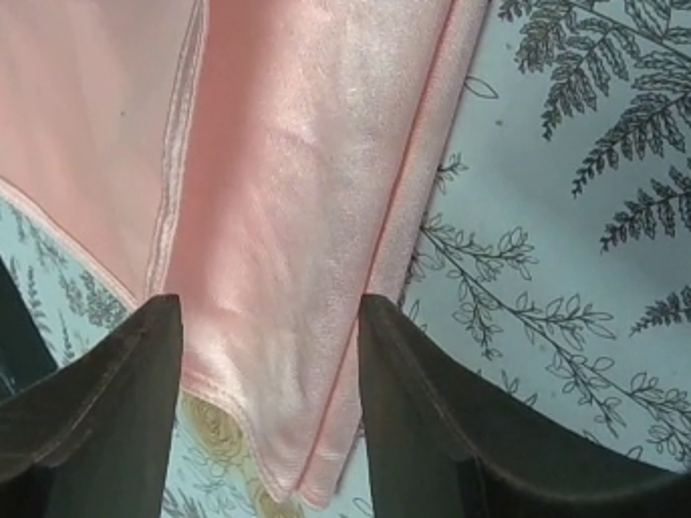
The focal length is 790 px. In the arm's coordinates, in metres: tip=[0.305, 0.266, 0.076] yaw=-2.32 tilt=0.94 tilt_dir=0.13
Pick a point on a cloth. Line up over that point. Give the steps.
Cloth: pixel (218, 87)
Where the gripper would land: (456, 235)
Offset right in the image ~ -0.084 m
Offset up in the image ~ 0.024 m
Image right, in the arm's axes = (cos(yaw), sin(yaw)) = (cos(-2.32), sin(-2.32)) = (-0.681, -0.732)
Image up, in the arm's axes = (-sin(yaw), cos(yaw)) = (0.732, -0.681)
Move = offset right * image right + offset up * image up = -0.084 * (-0.681, -0.732) + 0.024 * (0.732, -0.681) = (0.075, 0.045) m
Target = tip + move = (0.305, 0.266) + (0.075, 0.045) = (0.380, 0.311) m
Length of the move = sqrt(0.075**2 + 0.045**2) = 0.087 m
Lined up before the move (within 0.02 m)? 0.087 >= 0.02, so no
